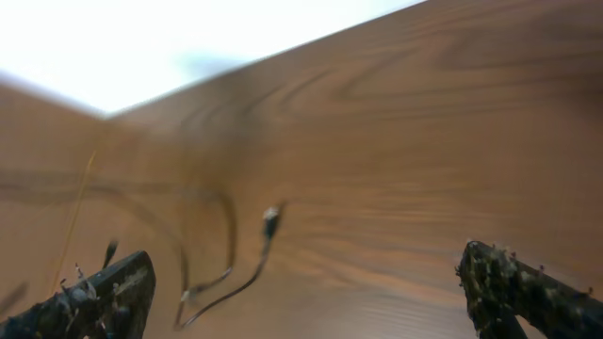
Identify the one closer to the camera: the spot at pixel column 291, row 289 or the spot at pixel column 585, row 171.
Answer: The nearer one is the spot at pixel column 585, row 171.
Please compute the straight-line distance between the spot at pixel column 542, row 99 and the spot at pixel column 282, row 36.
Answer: Just about 35.0 cm.
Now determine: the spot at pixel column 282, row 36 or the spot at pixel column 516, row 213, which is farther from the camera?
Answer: The spot at pixel column 282, row 36 is deeper.
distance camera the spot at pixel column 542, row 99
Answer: About 27.5 cm from the camera.
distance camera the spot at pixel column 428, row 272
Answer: The camera is 29.6 cm from the spot at pixel column 428, row 272.
